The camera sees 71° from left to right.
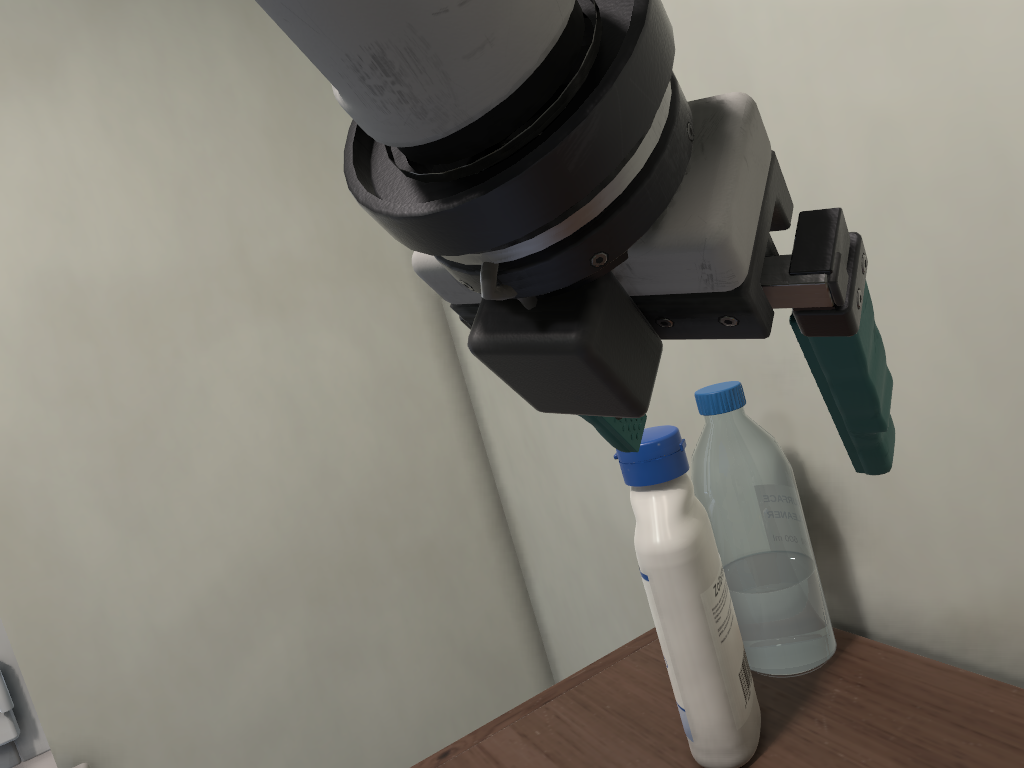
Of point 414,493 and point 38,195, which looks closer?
point 38,195

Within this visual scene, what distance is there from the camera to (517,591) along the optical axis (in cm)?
110.6

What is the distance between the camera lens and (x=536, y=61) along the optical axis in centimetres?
11.7

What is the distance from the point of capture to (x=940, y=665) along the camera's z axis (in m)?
0.473

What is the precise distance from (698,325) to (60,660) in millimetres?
948

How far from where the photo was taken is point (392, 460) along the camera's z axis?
1.025 metres

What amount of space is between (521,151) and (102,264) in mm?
903

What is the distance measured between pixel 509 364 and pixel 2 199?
916mm

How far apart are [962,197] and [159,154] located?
880 millimetres

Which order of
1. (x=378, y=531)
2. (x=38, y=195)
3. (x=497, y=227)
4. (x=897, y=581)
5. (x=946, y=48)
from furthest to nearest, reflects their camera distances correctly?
(x=378, y=531) > (x=38, y=195) > (x=897, y=581) > (x=946, y=48) > (x=497, y=227)

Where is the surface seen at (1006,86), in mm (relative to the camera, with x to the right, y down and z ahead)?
(245, -148, 356)

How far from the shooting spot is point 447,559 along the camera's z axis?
3.469 ft

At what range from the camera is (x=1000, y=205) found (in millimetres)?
375

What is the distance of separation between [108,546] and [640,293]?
35.52 inches

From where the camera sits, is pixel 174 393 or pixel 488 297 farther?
pixel 174 393

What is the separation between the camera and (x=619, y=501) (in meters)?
0.796

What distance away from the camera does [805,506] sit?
557 mm

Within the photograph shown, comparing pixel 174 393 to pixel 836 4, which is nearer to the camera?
pixel 836 4

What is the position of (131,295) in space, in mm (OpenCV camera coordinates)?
(-469, -109, 886)

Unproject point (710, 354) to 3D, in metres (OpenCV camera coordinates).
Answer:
(0.165, -0.025, 0.598)

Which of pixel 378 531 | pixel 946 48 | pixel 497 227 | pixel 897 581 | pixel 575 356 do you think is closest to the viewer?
pixel 497 227

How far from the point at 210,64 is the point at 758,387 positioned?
0.810 meters

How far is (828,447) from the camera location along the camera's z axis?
1.707ft
